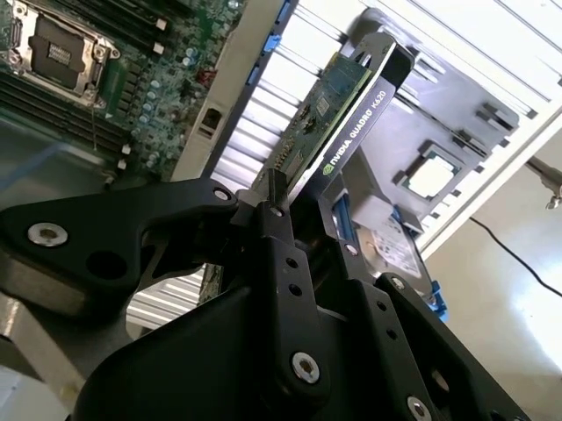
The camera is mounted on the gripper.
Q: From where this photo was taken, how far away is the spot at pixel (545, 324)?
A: Roughly 191.6 centimetres
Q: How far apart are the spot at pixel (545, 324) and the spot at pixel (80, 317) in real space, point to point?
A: Roughly 247.4 centimetres
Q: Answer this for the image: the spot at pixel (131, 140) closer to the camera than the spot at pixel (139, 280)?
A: Nope
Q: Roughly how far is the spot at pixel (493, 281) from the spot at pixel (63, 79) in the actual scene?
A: Roughly 194.1 centimetres
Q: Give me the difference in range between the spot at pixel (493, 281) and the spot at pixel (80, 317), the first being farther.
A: Roughly 165.5 centimetres
